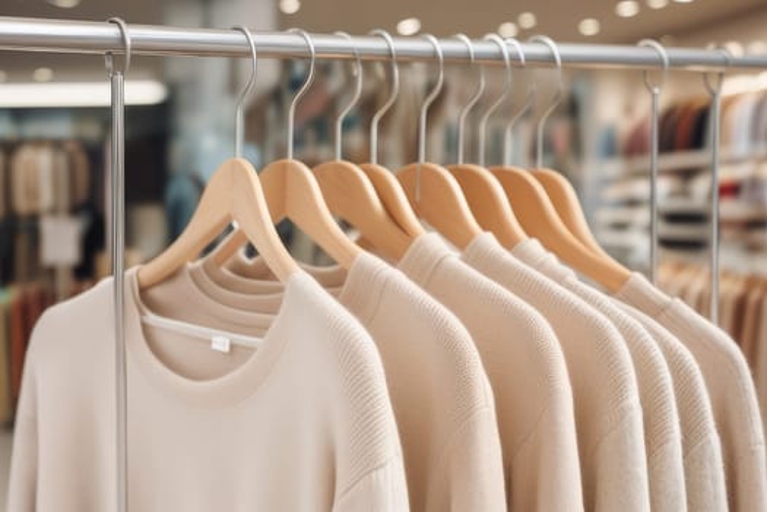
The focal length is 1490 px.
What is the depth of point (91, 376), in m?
1.62
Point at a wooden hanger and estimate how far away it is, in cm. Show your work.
Location: (224, 211)
Opposite edges: (148, 287), (250, 35)
Size in pixels = sqrt((250 - 148)**2 + (287 - 35)**2) = 272 px
True size ~ 27.5 cm
Depth = focal length * true size / size in pixels = 1490 * 27.5 / 272 = 150.6 cm
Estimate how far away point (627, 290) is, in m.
1.59
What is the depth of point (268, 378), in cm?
141.8
